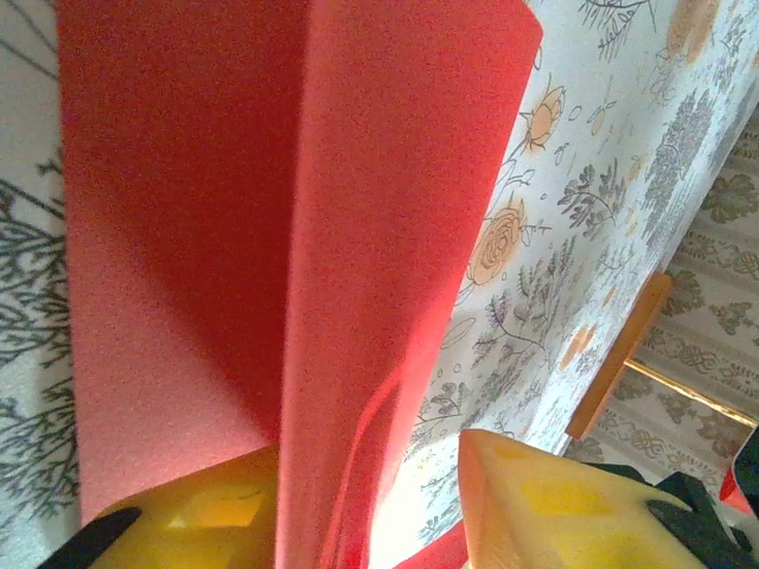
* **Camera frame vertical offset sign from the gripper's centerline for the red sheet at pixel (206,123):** up
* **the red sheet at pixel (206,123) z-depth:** 0.06 meters
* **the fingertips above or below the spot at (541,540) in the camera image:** above
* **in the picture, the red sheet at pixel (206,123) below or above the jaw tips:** above
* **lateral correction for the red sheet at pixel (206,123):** left
